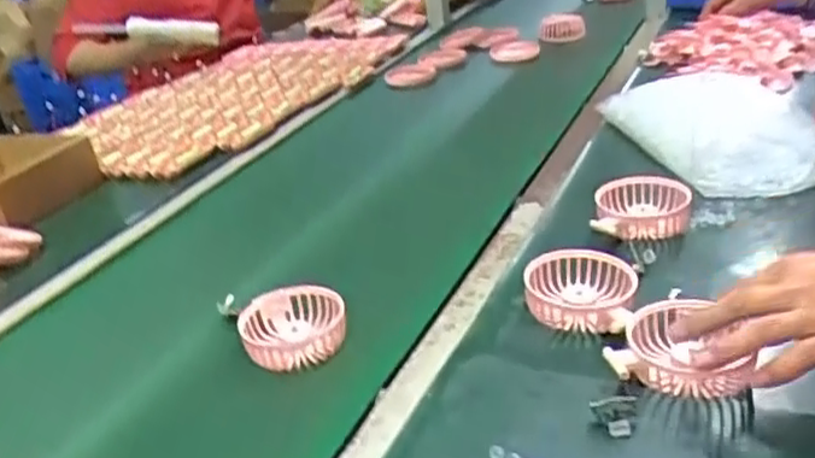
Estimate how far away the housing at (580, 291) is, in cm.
66.7
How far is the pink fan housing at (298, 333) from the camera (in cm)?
69.1
